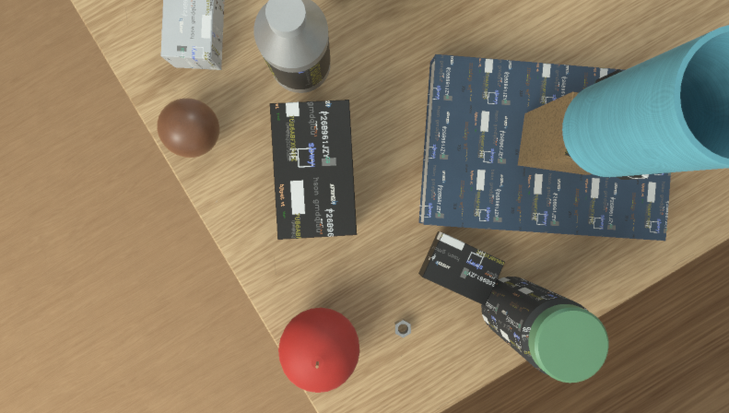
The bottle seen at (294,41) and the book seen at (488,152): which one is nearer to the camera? the bottle
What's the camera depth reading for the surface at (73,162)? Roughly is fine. 52 in
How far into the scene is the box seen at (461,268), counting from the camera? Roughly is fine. 18 in
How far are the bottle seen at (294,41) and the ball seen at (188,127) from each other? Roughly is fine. 5 in
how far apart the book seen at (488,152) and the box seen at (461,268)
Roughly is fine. 5 in
